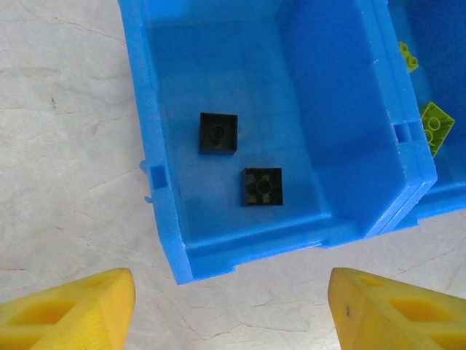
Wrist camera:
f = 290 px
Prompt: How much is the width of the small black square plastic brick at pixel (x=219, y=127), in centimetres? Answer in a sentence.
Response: The real width of the small black square plastic brick at pixel (x=219, y=127) is roughly 3.2 centimetres.

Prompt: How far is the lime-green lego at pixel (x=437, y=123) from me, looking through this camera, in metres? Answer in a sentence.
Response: Measured from the camera, the lime-green lego at pixel (x=437, y=123) is 0.275 metres away.

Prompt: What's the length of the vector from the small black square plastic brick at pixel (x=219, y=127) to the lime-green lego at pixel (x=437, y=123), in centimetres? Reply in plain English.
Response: Straight-line distance, the small black square plastic brick at pixel (x=219, y=127) to the lime-green lego at pixel (x=437, y=123): 21.3 centimetres.

